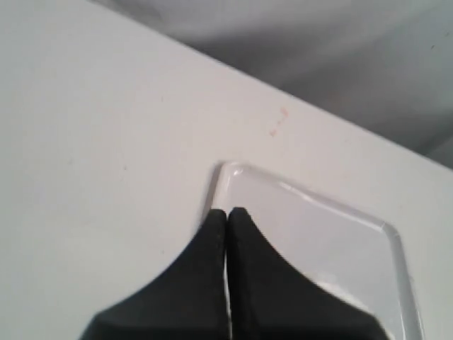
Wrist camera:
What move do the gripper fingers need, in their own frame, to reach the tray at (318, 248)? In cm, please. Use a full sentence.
Seen from the gripper's frame, the fingertips reach the tray at (318, 248) by moving 11.1 centimeters right, 18.2 centimeters down and 25.4 centimeters forward.

